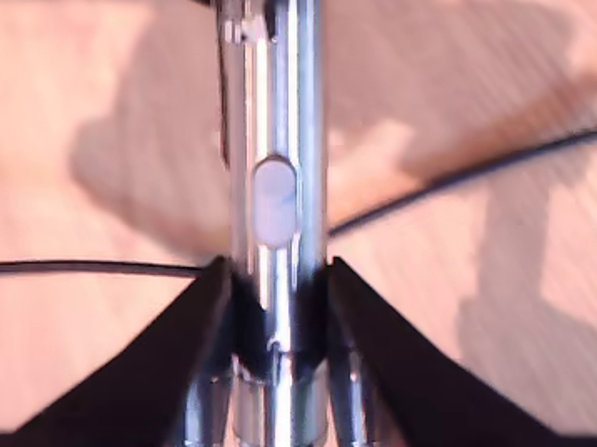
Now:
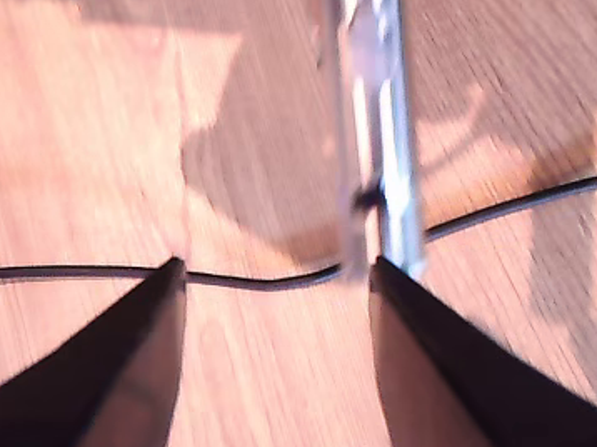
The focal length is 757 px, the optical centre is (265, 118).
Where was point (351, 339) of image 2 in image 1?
hidden
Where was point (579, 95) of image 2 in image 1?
[534, 55]
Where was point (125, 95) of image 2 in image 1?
[58, 78]
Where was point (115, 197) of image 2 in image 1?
[52, 187]
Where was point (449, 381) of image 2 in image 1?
on the gripper
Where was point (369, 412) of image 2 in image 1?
hidden
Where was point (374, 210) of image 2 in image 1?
moved
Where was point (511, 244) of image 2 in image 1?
[468, 215]
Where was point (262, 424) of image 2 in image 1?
hidden
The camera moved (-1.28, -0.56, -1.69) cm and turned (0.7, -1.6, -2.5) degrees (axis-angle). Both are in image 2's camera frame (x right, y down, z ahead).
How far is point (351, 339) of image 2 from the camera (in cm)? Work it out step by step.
Match in image 1: hidden, so can't triangulate
Estimated depth: about 26.7 cm
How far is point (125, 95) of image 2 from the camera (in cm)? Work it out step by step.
Match in image 1: (58, 78)
Lens distortion: small
Without the rotation = (58, 78) rotated by (-0.7, 1.6, 2.5) degrees = (82, 79)
Parallax in x = 82 - 125 = -43 px
Pixels from centre = 82 - 265 = -183 px
Depth = (focal length * move right - pixels from centre * move ahead) / parallax = (757 * (-1.28) - (-183) * (-1.69)) / (-43) = (-968.96 - 309.27) / (-43) = -1278.23 / (-43) = 29.7 cm
